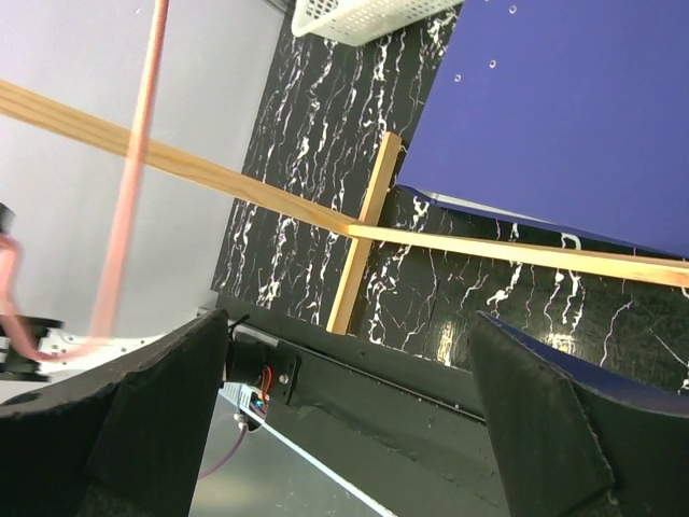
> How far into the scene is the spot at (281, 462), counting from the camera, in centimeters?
58.7 centimeters
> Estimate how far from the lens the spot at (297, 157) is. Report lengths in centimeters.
76.2 centimeters
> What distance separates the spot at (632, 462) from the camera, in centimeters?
6.3 centimeters
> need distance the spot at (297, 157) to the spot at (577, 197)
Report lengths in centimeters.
52.7 centimeters
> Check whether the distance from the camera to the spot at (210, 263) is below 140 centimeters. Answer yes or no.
yes
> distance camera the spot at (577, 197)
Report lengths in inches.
13.2 inches
